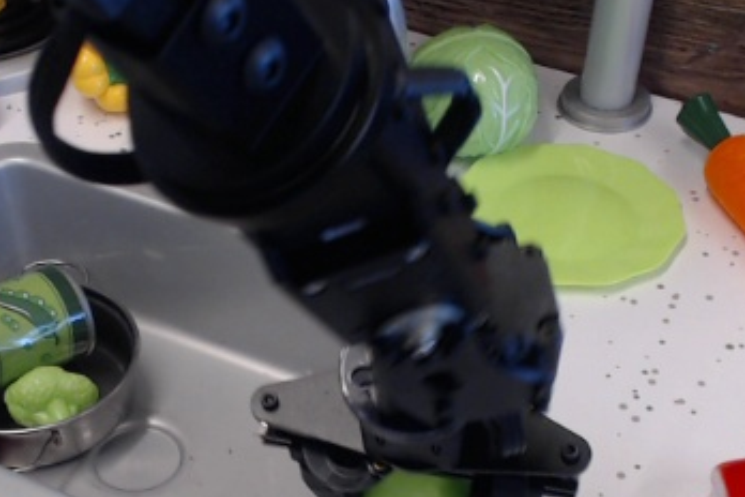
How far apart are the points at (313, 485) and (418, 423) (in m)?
0.082
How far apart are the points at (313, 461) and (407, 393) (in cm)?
10.4
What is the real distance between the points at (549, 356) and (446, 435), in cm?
3.9
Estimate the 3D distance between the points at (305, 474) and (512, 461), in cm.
6.6
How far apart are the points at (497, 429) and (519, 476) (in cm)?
1.7
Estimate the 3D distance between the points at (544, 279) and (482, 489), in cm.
10.0
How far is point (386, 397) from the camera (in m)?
0.326
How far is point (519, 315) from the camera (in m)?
0.312
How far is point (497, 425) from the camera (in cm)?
38.6
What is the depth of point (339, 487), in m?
0.411
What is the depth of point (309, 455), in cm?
40.3
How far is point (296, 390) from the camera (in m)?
0.396
